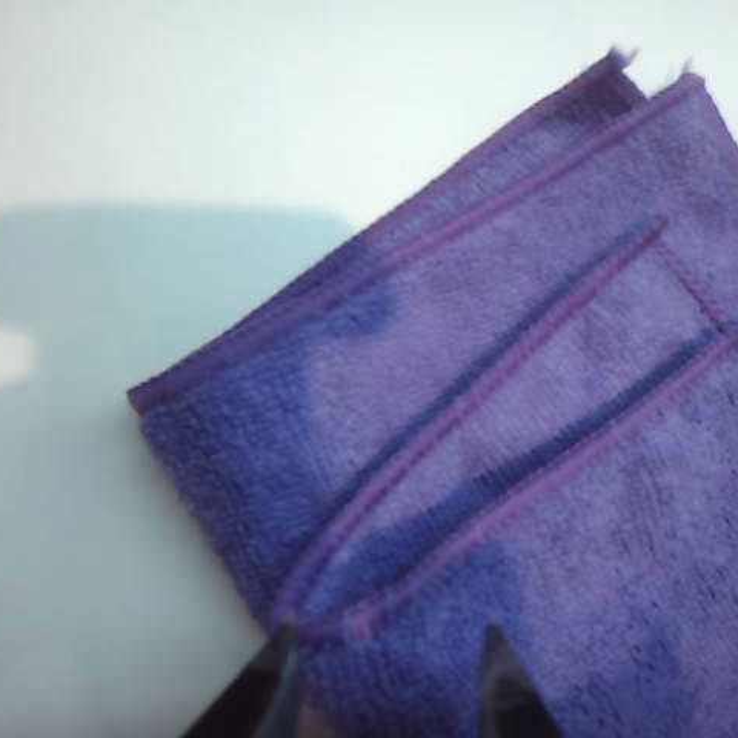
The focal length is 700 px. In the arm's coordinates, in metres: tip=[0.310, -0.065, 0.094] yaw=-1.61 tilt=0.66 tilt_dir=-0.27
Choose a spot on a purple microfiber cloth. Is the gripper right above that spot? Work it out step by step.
Purple microfiber cloth: pixel (714, 569)
Spot straight below the gripper: (373, 596)
Error right in the picture ≈ 0.075 m
Error up in the picture ≈ 0.004 m
Picture right, in the arm's axes = (cos(yaw), sin(yaw)) = (cos(-1.61), sin(-1.61)) = (-0.039, -0.999)
Picture up, in the arm's axes = (-sin(yaw), cos(yaw)) = (0.999, -0.039)
Move = error right · picture right + error up · picture up = 0.075 · (-0.039, -0.999) + 0.004 · (0.999, -0.039) = (0.001, -0.075) m
New position = tip + move = (0.310, -0.065) + (0.001, -0.075) = (0.311, -0.140) m
Length of the move = √(0.001² + (-0.075)²) = 0.075 m
Lined up (within 0.02 m)? 0.075 ≥ 0.02, so no
